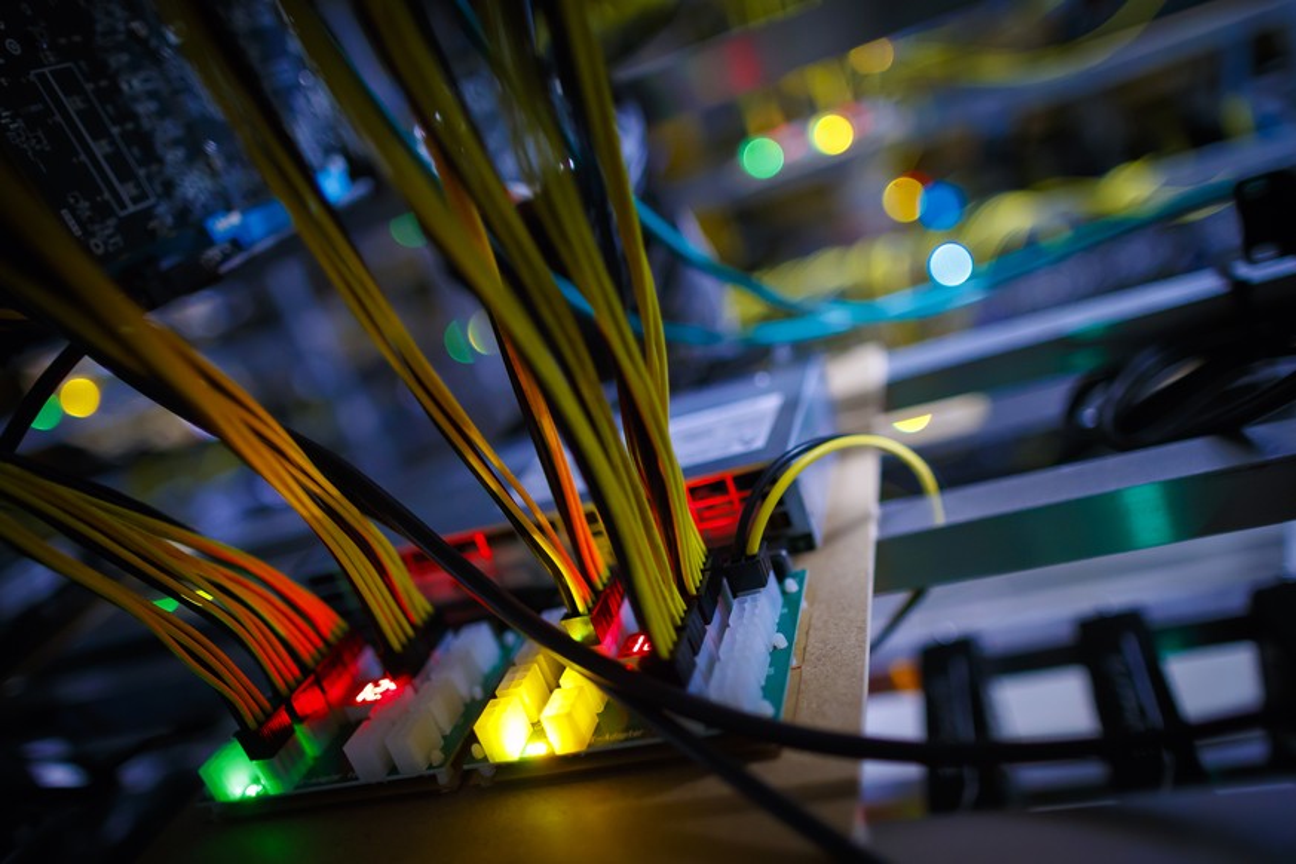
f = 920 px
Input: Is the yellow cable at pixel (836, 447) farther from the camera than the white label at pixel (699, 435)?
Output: no
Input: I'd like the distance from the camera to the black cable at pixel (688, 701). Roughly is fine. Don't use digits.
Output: two hundred one millimetres
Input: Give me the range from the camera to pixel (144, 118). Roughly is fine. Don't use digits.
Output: three hundred six millimetres
